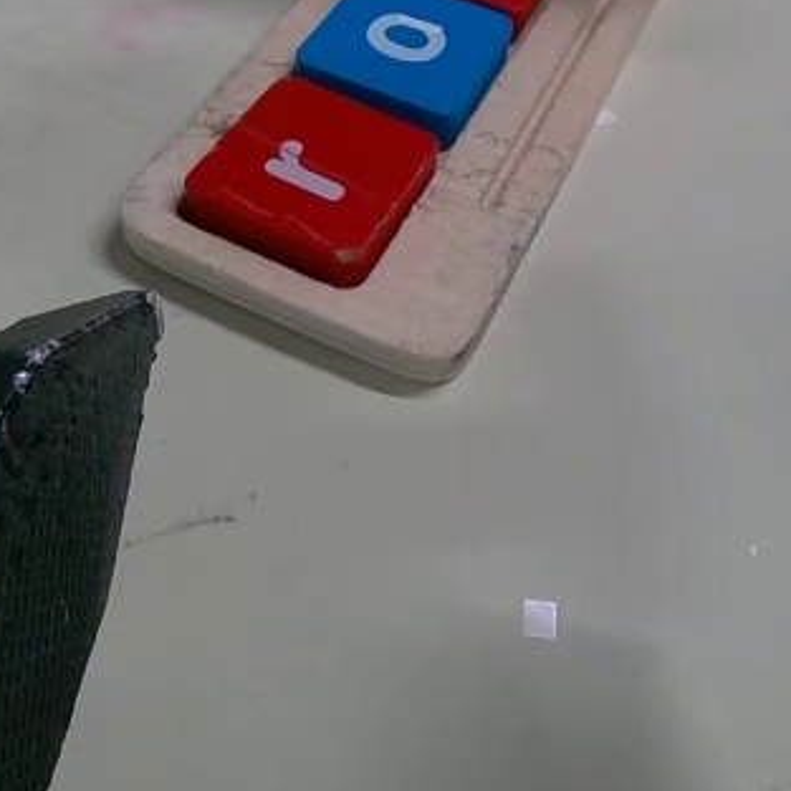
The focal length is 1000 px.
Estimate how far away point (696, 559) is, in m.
0.14
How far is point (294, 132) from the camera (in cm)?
16.4
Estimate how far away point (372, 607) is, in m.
0.13
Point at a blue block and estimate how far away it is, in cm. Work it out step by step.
Position in the image: (405, 49)
Edge pixels: (331, 10), (489, 88)
Size in the image = √((489 - 331)² + (88 - 10)²) = 176 px
Real size ≈ 3.3 cm
Depth = focal length × real size / size in the image = 1000 × 3.3 / 176 = 18.8 cm
